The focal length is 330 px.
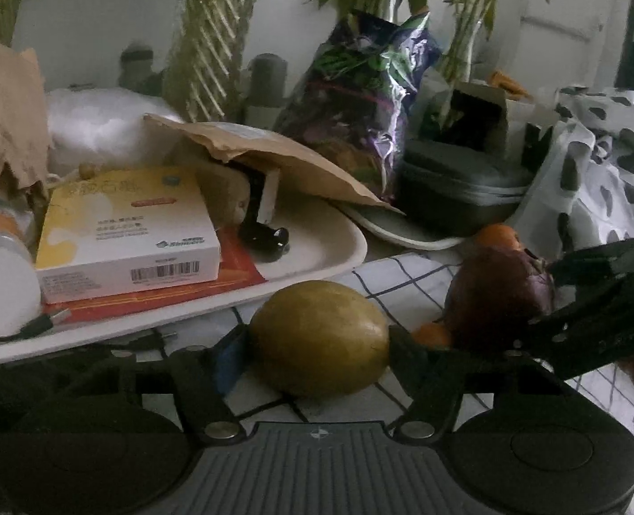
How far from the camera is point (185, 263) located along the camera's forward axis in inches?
6.73

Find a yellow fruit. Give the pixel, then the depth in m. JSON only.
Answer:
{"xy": [319, 338], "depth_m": 0.124}

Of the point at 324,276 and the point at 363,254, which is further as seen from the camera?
the point at 363,254

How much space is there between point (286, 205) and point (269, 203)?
0.033 m

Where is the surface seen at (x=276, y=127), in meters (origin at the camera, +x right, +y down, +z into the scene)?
(-0.041, -0.132, 0.317)

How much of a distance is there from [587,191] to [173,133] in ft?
1.459

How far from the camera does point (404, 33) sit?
25.9cm

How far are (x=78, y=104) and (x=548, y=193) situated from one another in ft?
1.471

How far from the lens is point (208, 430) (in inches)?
2.37

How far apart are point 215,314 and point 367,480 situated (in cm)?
14.3

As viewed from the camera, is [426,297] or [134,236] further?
[426,297]

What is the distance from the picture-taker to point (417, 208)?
297 mm

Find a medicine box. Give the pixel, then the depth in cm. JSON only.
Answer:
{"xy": [129, 230], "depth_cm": 16.3}

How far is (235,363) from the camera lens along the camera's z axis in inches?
4.56

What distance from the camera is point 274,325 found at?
12.9 cm

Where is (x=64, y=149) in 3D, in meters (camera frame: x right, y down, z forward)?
(-0.177, -0.075, 0.172)

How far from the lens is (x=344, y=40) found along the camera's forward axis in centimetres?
29.9

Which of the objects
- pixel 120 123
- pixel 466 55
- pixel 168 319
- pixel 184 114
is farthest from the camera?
pixel 466 55

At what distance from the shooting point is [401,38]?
25.9cm
